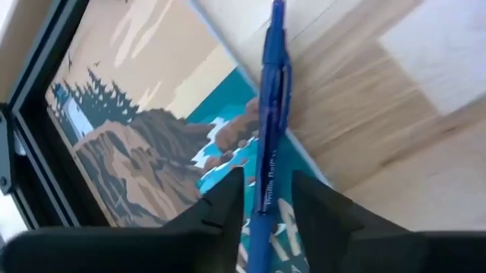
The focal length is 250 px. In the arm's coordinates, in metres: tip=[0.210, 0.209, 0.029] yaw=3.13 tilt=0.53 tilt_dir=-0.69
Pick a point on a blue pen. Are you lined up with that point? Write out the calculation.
Blue pen: pixel (270, 130)
Spot straight below the gripper: (275, 177)
Error right in the picture ≈ -0.001 m
Error up in the picture ≈ 0.023 m
Picture right, in the arm's axes = (cos(yaw), sin(yaw)) = (cos(3.13), sin(3.13)) = (-1.000, 0.012)
Picture up, in the arm's axes = (-sin(yaw), cos(yaw)) = (-0.012, -1.000)
Move = error right · picture right + error up · picture up = -0.001 · (-1.000, 0.012) + 0.023 · (-0.012, -1.000) = (0.001, -0.023) m
New position = tip + move = (0.210, 0.209) + (0.001, -0.023) = (0.211, 0.186) m
Distance to move = √(0.001² + (-0.023)²) = 0.023 m
Lined up (within 0.02 m)? 0.023 ≥ 0.02, so no
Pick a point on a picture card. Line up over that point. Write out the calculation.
Picture card: pixel (137, 136)
Spot straight below the gripper: (275, 177)
Error right in the picture ≈ -0.113 m
Error up in the picture ≈ 0.019 m
Picture right, in the arm's axes = (cos(yaw), sin(yaw)) = (cos(3.13), sin(3.13)) = (-1.000, 0.012)
Picture up, in the arm's axes = (-sin(yaw), cos(yaw)) = (-0.012, -1.000)
Move = error right · picture right + error up · picture up = -0.113 · (-1.000, 0.012) + 0.019 · (-0.012, -1.000) = (0.113, -0.020) m
New position = tip + move = (0.210, 0.209) + (0.113, -0.020) = (0.323, 0.189) m
Distance to move = √(0.113² + (-0.020)²) = 0.115 m
Lined up before the move (within 0.02 m)? 0.115 ≥ 0.02, so no
